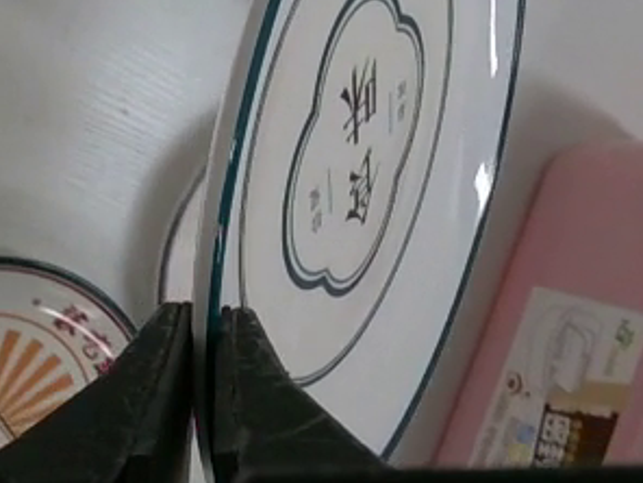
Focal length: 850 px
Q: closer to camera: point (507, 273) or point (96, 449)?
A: point (96, 449)
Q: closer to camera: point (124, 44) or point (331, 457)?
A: point (331, 457)
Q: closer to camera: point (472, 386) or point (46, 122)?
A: point (46, 122)
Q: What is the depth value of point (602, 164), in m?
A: 0.543 m
